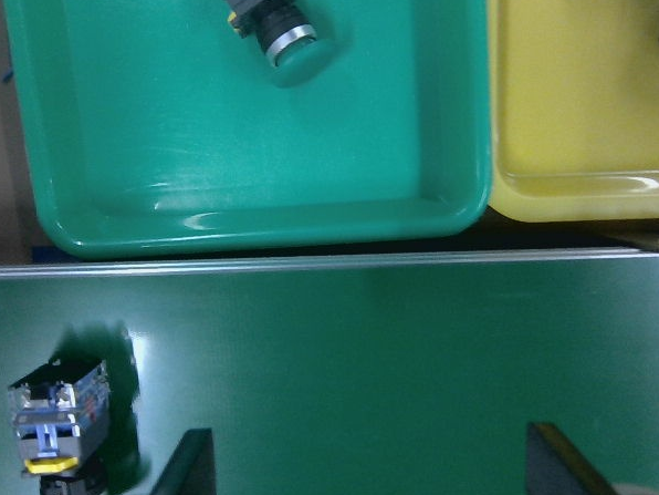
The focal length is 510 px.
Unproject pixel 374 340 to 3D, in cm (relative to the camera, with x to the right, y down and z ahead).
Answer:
(2.2, 4.6, 25.4)

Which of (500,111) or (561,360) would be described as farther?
(500,111)

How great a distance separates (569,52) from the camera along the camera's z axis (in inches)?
11.60

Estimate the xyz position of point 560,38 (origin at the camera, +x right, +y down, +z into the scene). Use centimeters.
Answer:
(13.1, -11.9, 29.3)

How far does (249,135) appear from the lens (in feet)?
0.98

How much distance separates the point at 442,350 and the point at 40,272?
7.84 inches

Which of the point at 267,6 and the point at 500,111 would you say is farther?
the point at 500,111

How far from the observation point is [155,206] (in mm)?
304

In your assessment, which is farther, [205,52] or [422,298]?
[205,52]

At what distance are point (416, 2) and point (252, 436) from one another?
0.25m

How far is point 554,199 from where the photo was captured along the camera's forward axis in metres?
0.28

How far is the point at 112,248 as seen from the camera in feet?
0.94

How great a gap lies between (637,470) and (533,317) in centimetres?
10.1

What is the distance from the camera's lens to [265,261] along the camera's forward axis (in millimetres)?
248

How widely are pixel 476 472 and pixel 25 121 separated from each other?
0.987ft

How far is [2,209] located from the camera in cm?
30.6

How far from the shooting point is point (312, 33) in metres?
0.26

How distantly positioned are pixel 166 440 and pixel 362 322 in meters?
0.12

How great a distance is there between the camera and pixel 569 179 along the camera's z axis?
0.30 meters

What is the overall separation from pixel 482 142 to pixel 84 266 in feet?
0.69

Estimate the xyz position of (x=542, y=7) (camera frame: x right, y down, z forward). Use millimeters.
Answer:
(120, -135, 290)
